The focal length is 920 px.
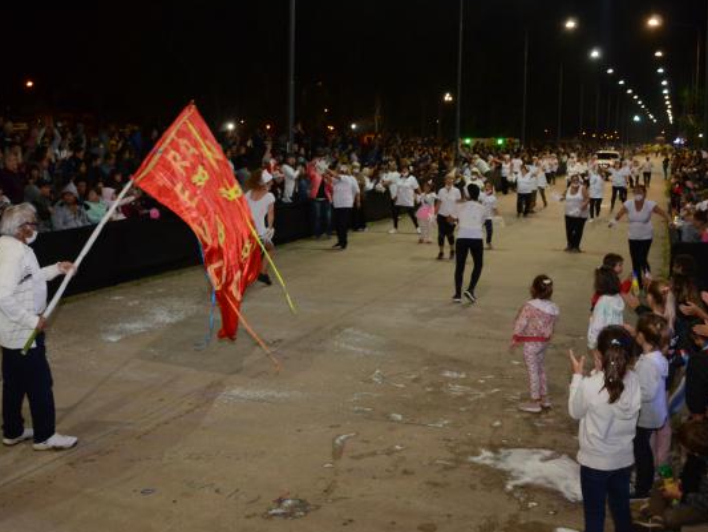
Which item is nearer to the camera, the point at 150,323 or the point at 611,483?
the point at 611,483

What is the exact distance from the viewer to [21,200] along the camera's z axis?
1568cm

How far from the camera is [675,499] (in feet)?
20.6

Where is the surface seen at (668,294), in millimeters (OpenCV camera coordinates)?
(2572, 233, 7525)

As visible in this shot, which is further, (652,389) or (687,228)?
(687,228)

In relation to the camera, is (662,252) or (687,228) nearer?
(687,228)

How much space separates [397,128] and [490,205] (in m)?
40.4

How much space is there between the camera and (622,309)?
307 inches

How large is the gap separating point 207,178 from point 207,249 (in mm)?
641

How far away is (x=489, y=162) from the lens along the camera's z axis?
38.0 meters

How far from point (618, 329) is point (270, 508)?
8.56 ft

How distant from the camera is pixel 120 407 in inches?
333

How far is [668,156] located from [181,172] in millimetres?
62102

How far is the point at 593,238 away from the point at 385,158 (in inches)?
433

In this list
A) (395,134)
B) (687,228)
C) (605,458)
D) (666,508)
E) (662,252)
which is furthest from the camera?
(395,134)

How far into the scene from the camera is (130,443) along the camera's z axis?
24.6 ft

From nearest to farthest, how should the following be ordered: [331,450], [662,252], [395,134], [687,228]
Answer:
[331,450] < [687,228] < [662,252] < [395,134]

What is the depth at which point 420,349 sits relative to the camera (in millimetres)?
10773

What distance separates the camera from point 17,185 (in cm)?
1569

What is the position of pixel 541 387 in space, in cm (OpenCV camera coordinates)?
(171, 111, 839)

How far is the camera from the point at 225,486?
21.7 feet

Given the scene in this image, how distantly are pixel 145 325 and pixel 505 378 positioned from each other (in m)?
4.89

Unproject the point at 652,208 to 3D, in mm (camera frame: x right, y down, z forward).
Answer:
(4685, -906, 14442)
